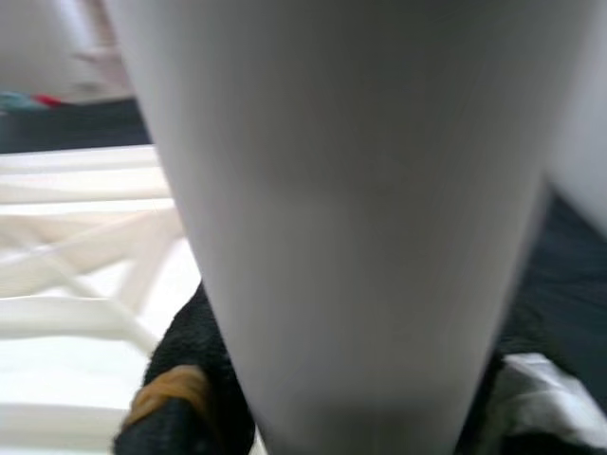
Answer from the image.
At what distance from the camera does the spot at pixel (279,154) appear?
Approx. 4.7 cm.
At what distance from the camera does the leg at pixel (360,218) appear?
Approx. 4.9 cm.
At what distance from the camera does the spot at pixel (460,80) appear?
Approx. 4.3 cm.
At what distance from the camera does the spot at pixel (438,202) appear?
Approx. 4.8 cm.
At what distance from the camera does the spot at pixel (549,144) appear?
Approx. 5.2 cm.
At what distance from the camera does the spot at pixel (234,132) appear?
Approx. 4.8 cm.
